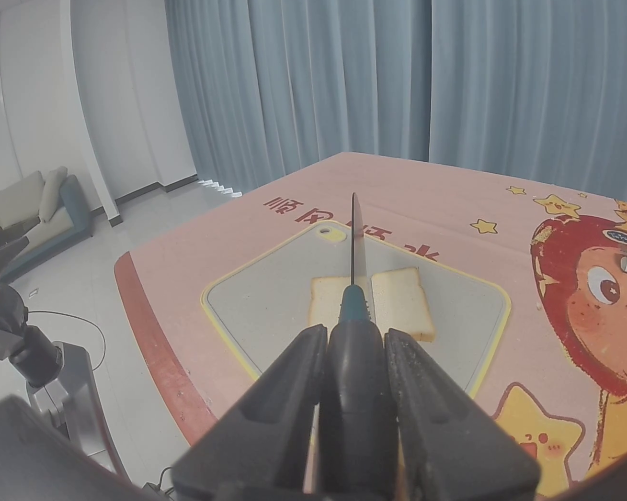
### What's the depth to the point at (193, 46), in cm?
I'd estimate 179.8 cm.

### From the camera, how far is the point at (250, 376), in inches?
Roughly 7.4 in.

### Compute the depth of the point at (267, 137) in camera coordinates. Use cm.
I'd estimate 169.7 cm.

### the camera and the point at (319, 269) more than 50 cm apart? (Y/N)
N

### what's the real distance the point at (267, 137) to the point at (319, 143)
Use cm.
Straight line: 53.1 cm.

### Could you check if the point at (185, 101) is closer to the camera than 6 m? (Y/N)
Y

